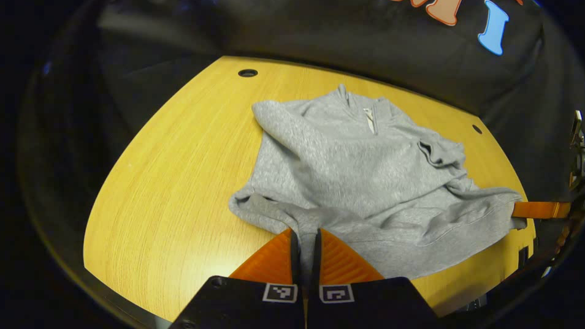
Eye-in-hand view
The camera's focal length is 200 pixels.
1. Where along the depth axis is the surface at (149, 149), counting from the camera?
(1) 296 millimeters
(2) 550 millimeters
(1)
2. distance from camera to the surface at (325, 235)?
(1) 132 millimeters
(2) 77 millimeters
(1)
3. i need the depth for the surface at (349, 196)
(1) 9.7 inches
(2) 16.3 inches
(1)
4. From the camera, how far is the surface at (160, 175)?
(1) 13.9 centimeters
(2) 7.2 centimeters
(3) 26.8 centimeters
(3)
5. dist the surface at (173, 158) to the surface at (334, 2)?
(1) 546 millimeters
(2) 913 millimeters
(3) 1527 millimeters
(1)
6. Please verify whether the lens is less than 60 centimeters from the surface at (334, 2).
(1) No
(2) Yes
(2)
